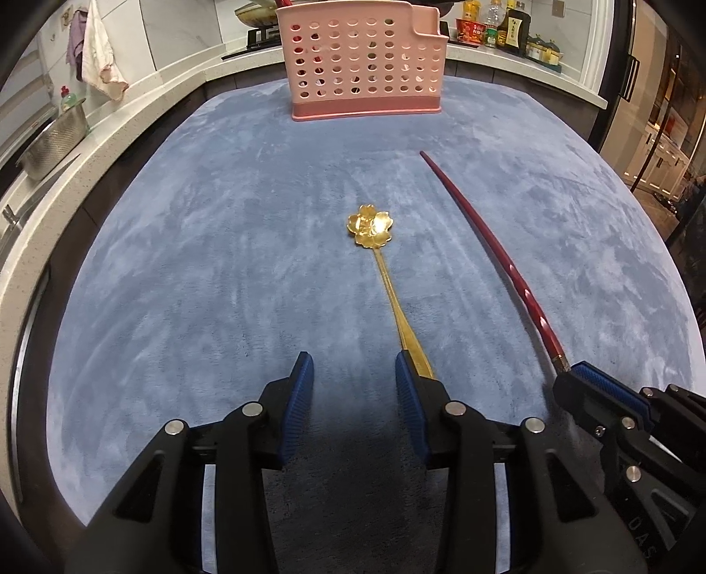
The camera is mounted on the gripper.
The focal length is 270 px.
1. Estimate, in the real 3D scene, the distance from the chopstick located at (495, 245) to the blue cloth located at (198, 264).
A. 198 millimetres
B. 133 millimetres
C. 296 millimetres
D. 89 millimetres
A
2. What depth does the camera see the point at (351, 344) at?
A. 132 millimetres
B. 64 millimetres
A
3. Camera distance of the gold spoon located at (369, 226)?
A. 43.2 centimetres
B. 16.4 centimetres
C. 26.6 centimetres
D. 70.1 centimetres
B
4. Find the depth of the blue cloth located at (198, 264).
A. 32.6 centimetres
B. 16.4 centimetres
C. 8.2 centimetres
B
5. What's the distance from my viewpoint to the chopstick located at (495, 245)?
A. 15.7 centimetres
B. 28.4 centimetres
A
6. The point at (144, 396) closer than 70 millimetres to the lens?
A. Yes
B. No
B
